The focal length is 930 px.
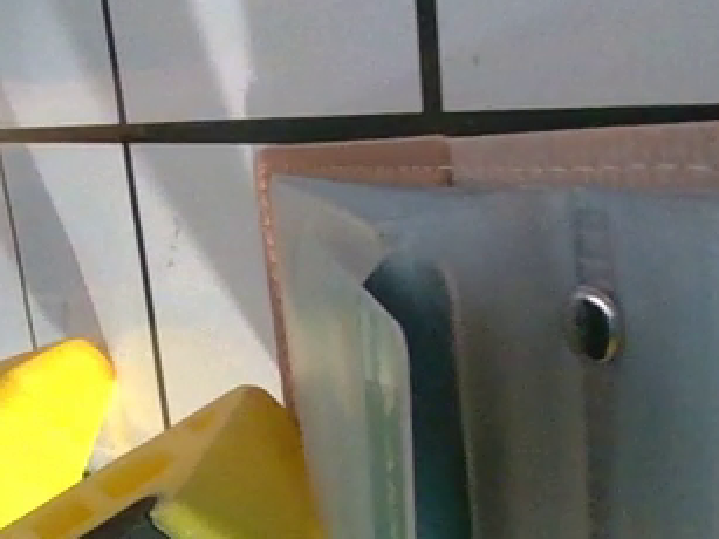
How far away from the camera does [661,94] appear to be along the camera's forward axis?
8.9 cm

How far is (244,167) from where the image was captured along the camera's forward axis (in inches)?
6.19

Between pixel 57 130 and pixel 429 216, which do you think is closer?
pixel 429 216

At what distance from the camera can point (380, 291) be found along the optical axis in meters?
0.102

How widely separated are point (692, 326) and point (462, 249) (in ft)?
0.091

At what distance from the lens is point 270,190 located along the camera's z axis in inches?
5.93

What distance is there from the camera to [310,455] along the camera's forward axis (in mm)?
136

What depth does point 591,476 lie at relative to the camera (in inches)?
3.56

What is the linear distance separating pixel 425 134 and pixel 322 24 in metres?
0.026

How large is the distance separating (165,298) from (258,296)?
0.042 meters

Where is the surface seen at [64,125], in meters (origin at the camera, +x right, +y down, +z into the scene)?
(-0.071, -0.034, 0.226)

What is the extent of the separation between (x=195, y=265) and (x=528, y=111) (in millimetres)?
93

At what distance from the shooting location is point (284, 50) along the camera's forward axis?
14.0 cm

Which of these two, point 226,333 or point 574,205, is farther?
point 226,333

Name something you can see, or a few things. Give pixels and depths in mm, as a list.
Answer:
- card (432, 493): 103 mm
- small metal stud (596, 324): 87 mm

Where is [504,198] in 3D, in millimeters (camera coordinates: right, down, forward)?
(14, -7, 94)

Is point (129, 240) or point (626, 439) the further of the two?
point (129, 240)

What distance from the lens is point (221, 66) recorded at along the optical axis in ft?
0.517
